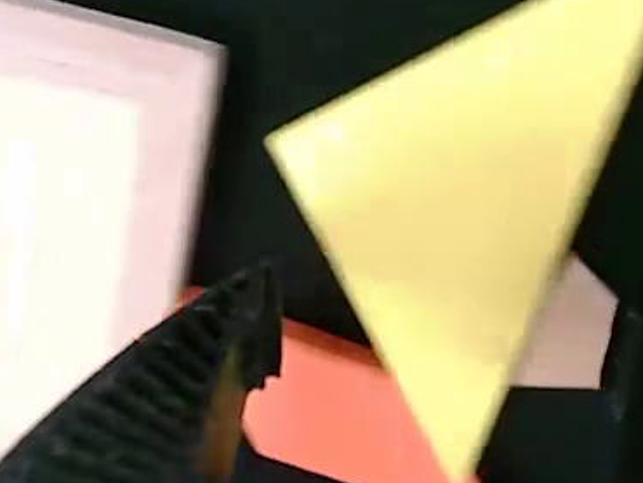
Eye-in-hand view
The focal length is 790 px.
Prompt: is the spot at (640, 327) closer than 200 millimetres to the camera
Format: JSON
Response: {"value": true}

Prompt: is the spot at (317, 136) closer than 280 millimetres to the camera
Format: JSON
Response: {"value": true}

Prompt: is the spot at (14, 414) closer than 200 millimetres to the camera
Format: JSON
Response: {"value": true}

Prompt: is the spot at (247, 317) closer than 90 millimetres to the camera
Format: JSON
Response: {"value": false}

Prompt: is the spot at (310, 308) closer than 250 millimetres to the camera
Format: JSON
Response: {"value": true}

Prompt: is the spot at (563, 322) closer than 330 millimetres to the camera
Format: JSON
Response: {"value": true}

